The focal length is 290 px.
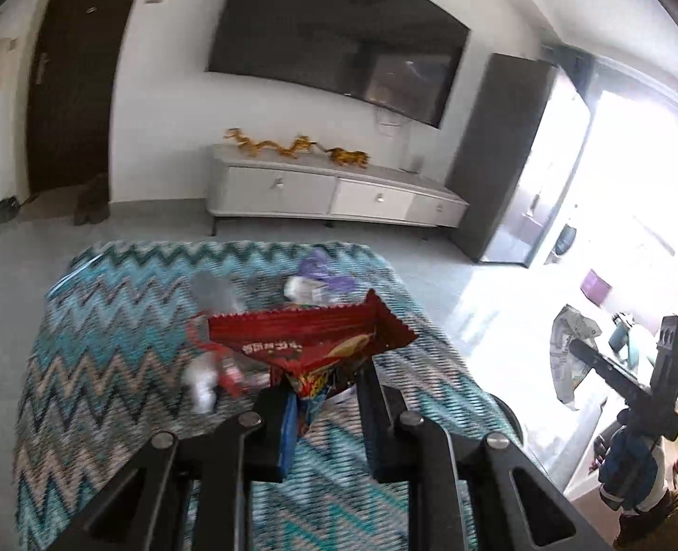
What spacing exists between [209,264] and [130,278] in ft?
0.433

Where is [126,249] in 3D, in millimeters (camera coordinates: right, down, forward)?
(-354, -48, 388)

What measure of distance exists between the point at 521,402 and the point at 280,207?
4.884 feet

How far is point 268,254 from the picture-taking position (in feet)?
1.634

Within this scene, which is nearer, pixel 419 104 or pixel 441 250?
pixel 419 104

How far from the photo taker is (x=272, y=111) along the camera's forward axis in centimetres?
135.3

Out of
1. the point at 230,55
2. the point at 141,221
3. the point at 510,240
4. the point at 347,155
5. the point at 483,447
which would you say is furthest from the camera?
the point at 510,240

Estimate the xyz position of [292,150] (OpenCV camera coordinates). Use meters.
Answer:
(-0.249, -0.680, 1.464)

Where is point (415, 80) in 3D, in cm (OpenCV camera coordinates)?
(49.7, -125.7, 150.9)

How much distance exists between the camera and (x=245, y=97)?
4.059 ft

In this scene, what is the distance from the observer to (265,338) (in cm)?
9.4

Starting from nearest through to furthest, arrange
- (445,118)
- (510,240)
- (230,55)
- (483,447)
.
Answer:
1. (483,447)
2. (230,55)
3. (445,118)
4. (510,240)

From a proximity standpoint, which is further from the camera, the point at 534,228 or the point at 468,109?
the point at 534,228

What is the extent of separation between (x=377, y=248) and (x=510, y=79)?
174.3 cm

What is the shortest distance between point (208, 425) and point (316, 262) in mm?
287

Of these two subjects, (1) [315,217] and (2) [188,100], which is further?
(1) [315,217]

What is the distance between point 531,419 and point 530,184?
167.0cm

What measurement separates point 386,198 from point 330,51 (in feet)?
3.105

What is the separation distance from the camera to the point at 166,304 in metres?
0.336

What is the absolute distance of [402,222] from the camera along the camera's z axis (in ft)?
6.243

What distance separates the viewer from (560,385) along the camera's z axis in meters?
0.235

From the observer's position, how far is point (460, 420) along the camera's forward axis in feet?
1.035

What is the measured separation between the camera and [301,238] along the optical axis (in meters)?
1.582
